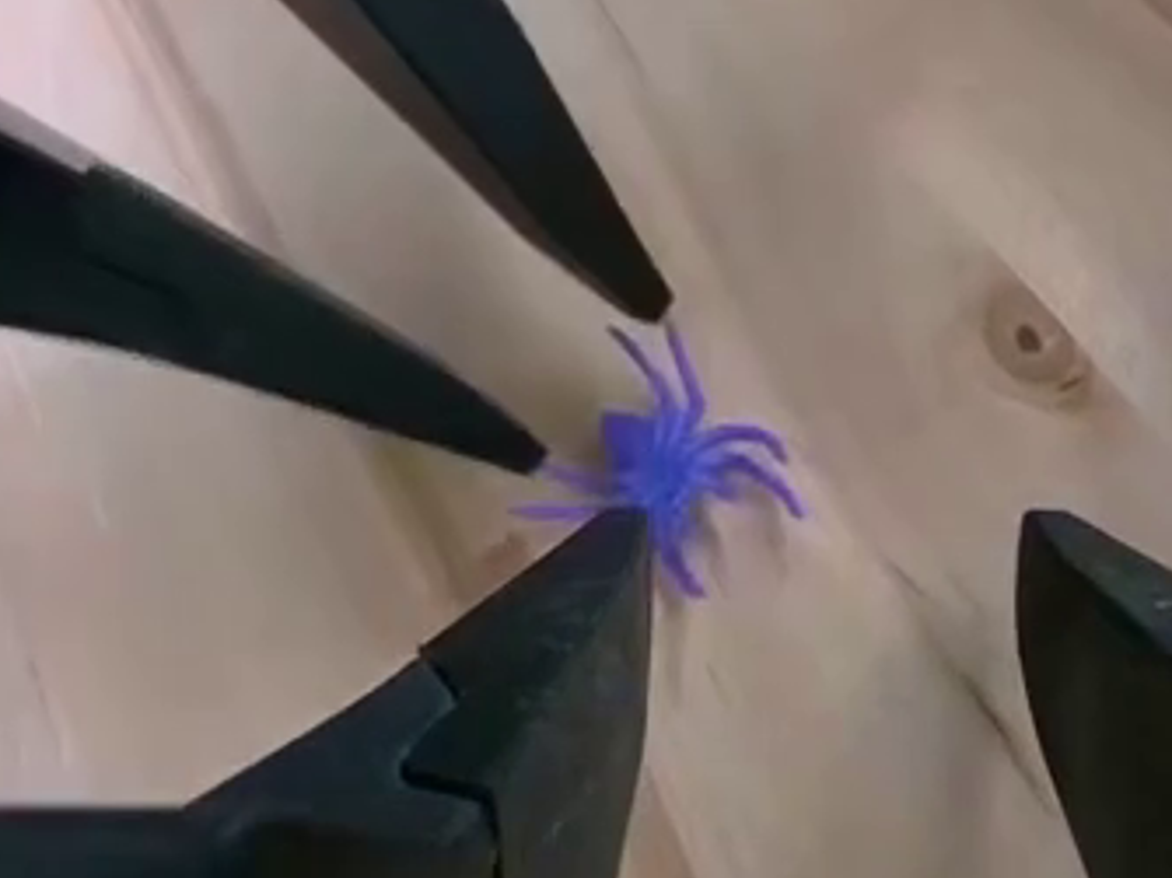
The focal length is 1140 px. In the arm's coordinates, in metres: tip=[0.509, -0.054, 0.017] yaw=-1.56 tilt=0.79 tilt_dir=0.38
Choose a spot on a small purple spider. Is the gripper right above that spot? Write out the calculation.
Small purple spider: at (676, 456)
Spot straight below the gripper: (895, 601)
Offset right in the image ≈ -0.025 m
Offset up in the image ≈ 0.018 m
Image right, in the arm's axes = (cos(yaw), sin(yaw)) = (cos(-1.56), sin(-1.56)) = (0.011, -1.000)
Image up, in the arm's axes = (-sin(yaw), cos(yaw)) = (1.000, 0.011)
Move = offset right × image right + offset up × image up = -0.025 × (0.011, -1.000) + 0.018 × (1.000, 0.011) = (0.018, 0.025) m
Goal = tip + move = (0.509, -0.054) + (0.018, 0.025) = (0.527, -0.029) m
Length of the move = √(0.018² + 0.025²) = 0.031 m
Lined up (within 0.02 m)? 0.031 ≥ 0.02, so no
